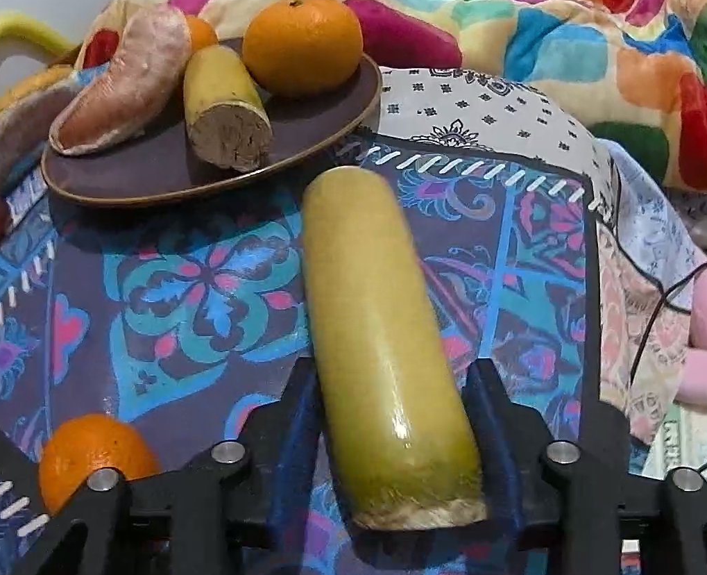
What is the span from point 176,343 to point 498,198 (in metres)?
0.139

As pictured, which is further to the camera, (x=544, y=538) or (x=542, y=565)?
(x=542, y=565)

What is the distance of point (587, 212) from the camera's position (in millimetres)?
167

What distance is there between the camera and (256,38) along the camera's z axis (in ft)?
0.638

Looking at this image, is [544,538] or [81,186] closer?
[544,538]

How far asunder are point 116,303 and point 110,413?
45 mm

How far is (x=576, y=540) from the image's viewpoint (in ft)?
0.170

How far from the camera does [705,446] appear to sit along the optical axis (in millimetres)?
251

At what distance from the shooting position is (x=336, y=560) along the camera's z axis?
9.6cm

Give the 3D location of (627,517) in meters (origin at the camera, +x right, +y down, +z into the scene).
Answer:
(0.049, 0.043, 0.058)

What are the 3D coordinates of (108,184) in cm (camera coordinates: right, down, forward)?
(-12.0, -4.8, 18.0)

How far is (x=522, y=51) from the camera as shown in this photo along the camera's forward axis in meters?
0.394

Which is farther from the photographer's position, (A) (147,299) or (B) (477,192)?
(B) (477,192)

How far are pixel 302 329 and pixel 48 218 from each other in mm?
160

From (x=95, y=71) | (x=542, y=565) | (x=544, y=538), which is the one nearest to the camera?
(x=544, y=538)

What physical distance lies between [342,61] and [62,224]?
16.7 cm

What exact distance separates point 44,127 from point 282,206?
6.48 inches

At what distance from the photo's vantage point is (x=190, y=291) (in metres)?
0.151

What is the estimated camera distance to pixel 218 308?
147mm

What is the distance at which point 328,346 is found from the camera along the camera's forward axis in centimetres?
11.1

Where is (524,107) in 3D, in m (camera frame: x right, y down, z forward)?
(0.095, -0.102, 0.214)

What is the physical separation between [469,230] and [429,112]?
0.291 feet

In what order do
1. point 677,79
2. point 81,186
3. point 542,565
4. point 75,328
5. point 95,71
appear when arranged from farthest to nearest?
point 677,79 > point 95,71 > point 81,186 > point 75,328 > point 542,565
